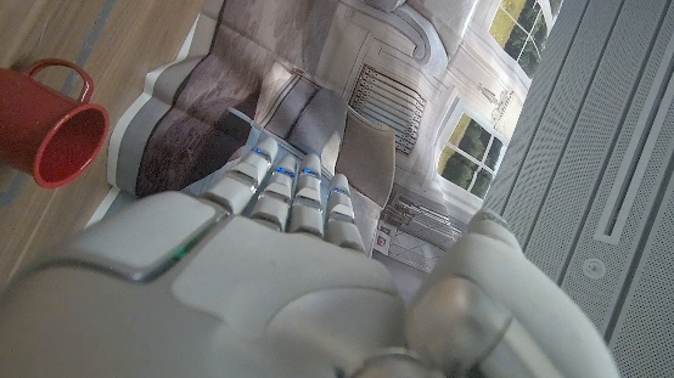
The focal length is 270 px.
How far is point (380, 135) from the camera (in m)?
0.671
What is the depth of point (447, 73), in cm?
68.3
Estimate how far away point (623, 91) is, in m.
1.241
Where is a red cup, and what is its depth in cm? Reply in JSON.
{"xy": [37, 127], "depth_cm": 24.7}
